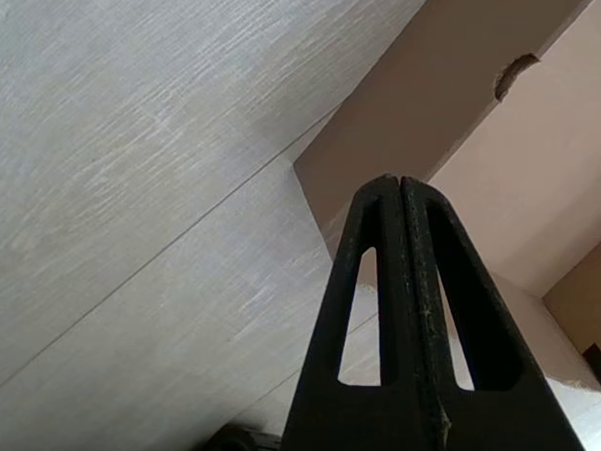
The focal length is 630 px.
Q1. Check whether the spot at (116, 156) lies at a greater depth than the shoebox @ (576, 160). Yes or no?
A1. no

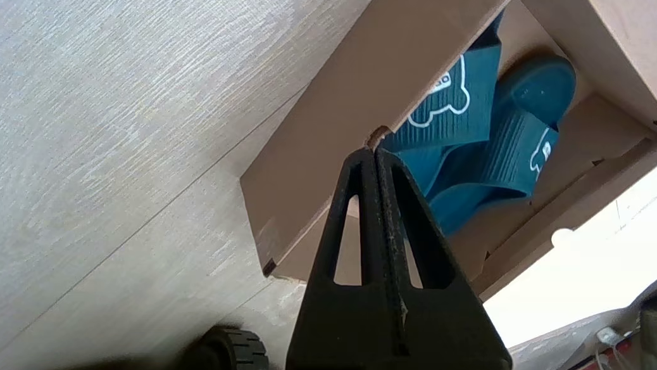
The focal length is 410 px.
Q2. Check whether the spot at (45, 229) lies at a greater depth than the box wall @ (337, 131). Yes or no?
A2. yes

